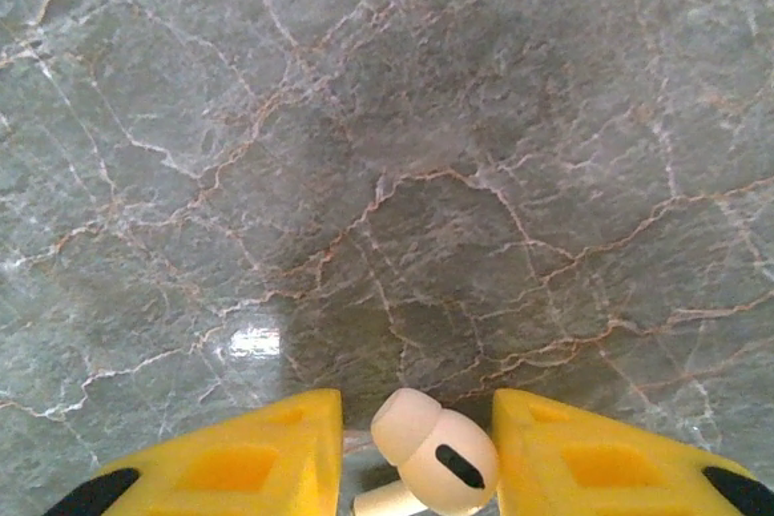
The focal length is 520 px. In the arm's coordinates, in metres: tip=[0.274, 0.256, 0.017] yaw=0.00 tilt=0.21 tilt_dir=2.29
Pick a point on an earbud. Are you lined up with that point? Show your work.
Earbud: at (443, 454)
Where the gripper would land: (417, 411)
Offset right in the picture ≈ 0.006 m
Offset up in the picture ≈ 0.000 m
Picture right, in the arm's axes = (cos(yaw), sin(yaw)) = (cos(0.00), sin(0.00)) = (1.000, 0.000)
Picture up, in the arm's axes = (-sin(yaw), cos(yaw)) = (0.000, 1.000)
Move = offset right × picture right + offset up × picture up = 0.006 × (1.000, 0.000) + 0.000 × (0.000, 1.000) = (0.006, 0.000) m
Target = tip + move = (0.274, 0.256) + (0.006, 0.000) = (0.280, 0.256) m
Length of the move = √(0.006² + 0.000²) = 0.006 m
Lined up (within 0.02 m)? 0.006 < 0.02, so yes
